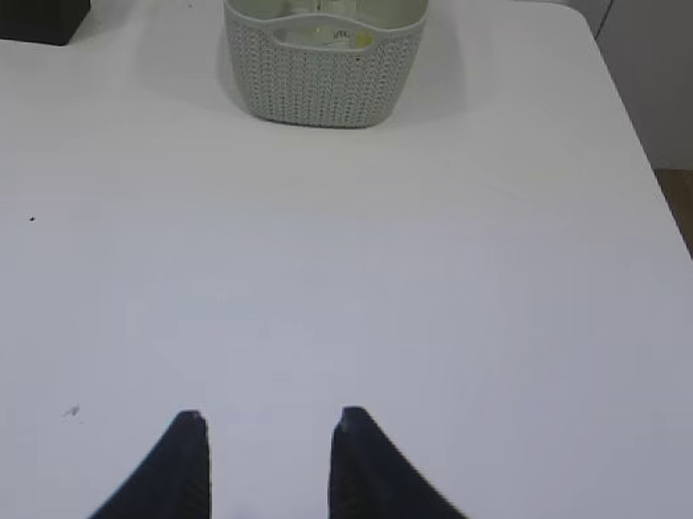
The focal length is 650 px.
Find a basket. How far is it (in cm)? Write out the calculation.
Position in the image: (294, 80)
Edges: (232, 64), (411, 64)
Apparent span = 411 − 232 = 179 px
Actual span ≈ 13.3 cm
Distance = focal length × actual span / apparent span = 650 × 13.3 / 179 = 48.3 cm
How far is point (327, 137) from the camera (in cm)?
51.8
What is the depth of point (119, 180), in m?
0.480
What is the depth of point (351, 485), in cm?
9.7
